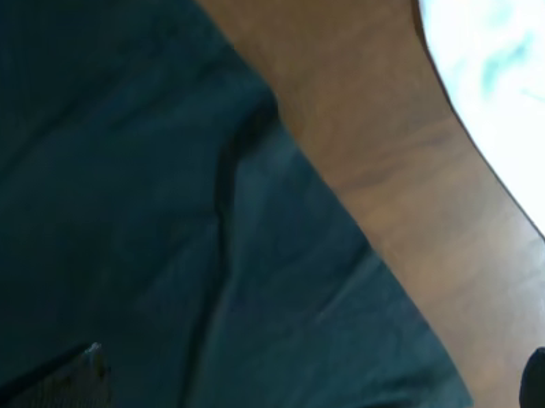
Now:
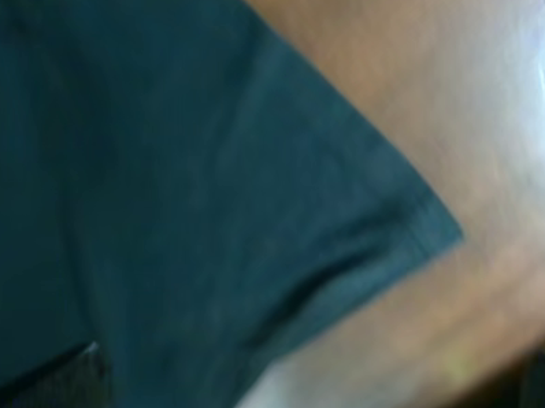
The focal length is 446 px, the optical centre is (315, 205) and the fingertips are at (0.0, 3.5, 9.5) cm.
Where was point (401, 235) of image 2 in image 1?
[428, 396]
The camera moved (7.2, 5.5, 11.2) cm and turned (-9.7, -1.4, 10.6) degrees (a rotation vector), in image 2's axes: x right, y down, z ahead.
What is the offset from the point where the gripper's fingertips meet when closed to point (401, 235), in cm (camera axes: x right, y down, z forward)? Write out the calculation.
Match in image 1: (428, 396)
Lens distortion: small
With the camera's turn undone = (428, 396) rotated by (9.7, 1.4, -10.6) degrees = (459, 290)
Parallax in x = 459 - 401 = 58 px
Pixels from centre = 459 - 315 = 144 px
Depth = (focal length * move right - pixels from centre * move ahead) / parallax = (446 * 7.2 - 144 * 11.2) / 58 = (3211.2 - 1612.8) / 58 = 1598.4 / 58 = 27.6 cm
Right of the camera = (x - centre x) * depth / focal length = (401 - 315) * 27.6 / 446 = 5.3 cm
Down from the camera = (y - centre y) * depth / focal length = (235 - 205) * 27.6 / 446 = 1.9 cm
Offset = (right, down, depth) - fingertips = (5.3, 1.9, 27.6) - (0.0, 3.5, 9.5) = (5.3, -1.6, 18.1) cm
If I closed now, would that point be between the fingertips? no
